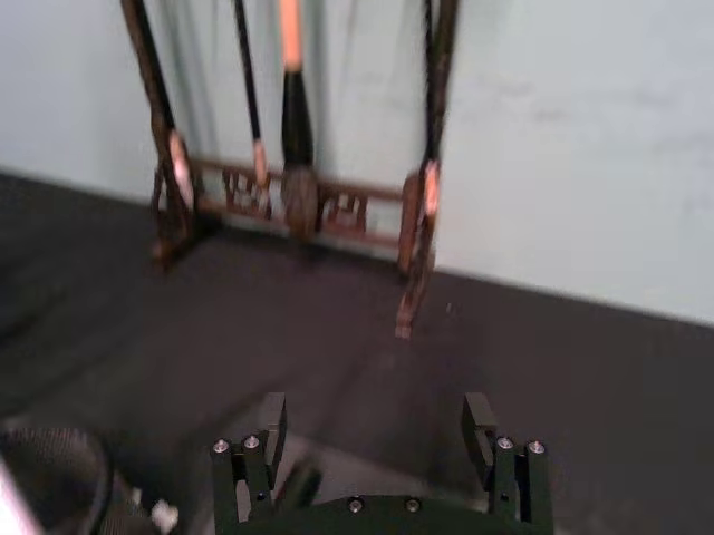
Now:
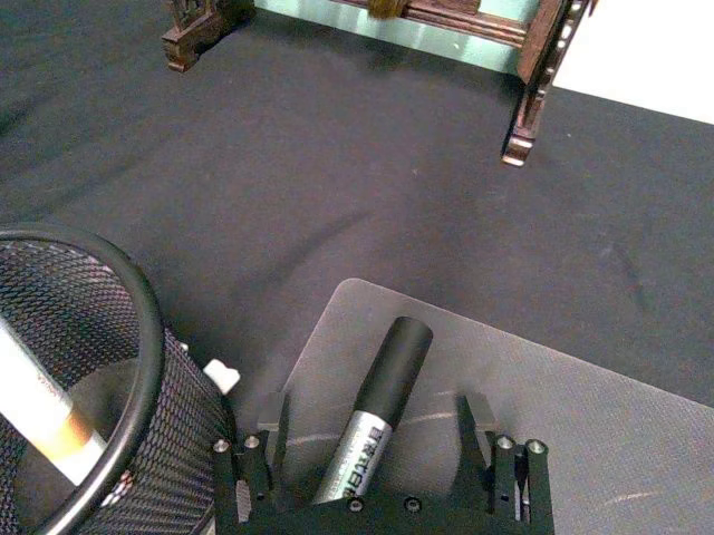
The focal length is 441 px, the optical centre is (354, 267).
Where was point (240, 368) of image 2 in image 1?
[180, 510]
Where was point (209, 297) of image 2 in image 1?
[161, 452]
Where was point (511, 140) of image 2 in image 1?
[398, 317]
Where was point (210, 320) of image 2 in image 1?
[160, 471]
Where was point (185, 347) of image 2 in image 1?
[138, 492]
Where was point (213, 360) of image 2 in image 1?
[159, 504]
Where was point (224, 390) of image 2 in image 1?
[165, 532]
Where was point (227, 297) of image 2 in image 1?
[175, 451]
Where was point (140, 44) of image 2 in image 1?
[133, 255]
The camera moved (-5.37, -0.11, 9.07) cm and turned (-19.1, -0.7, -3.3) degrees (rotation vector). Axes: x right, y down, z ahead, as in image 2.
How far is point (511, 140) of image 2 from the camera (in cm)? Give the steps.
Match in image 1: (398, 317)
Lens distortion: small
With the camera's turn undone = (398, 317) rotated by (19.1, 0.7, 3.3) degrees = (406, 171)
Disparity in x = 406 − 511 = -105 px
Pixels from centre = 406 − 354 = 52 px
Depth = (focal length × move right − pixels from centre × move ahead) ÷ disparity = (441 × (-5.37) − 52 × 9.07) ÷ (-105) = (-2368.17 − 471.64) ÷ (-105) = -2839.81 ÷ (-105) = 27.0 cm
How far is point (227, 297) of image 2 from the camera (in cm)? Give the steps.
Match in image 1: (175, 451)
Lens distortion: small
With the camera's turn undone = (175, 451) rotated by (19.1, 0.7, 3.3) degrees = (188, 285)
Disparity in x = 188 − 227 = -39 px
Pixels from centre = 188 − 354 = -166 px
Depth = (focal length × move right − pixels from centre × move ahead) ÷ disparity = (441 × (-5.37) − (-166) × 9.07) ÷ (-39) = (-2368.17 − (-1505.62)) ÷ (-39) = -862.55 ÷ (-39) = 22.1 cm
